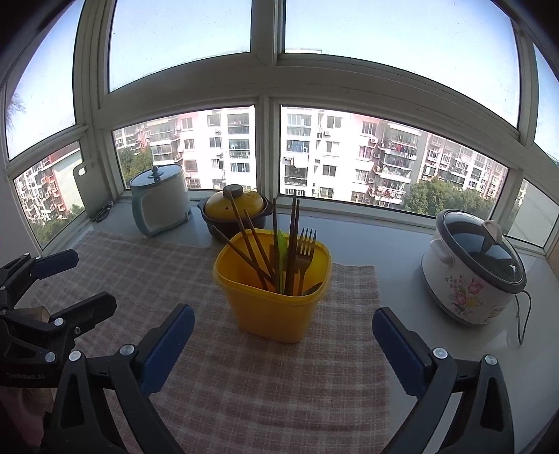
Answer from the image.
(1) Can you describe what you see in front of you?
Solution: A yellow tub full of utensils stands on a brownish cloth, with kitchen pots and a cooker around it. Behind them, wide windows look out on pale apartment blocks and some trees under a clear sky. Black gripper parts show at the edges of the view.
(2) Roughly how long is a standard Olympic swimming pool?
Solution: 50 metres
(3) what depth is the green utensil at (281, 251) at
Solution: 0.303m
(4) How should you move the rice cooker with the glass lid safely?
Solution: Keep it level, with both sides supported
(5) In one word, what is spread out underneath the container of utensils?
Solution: Cloth
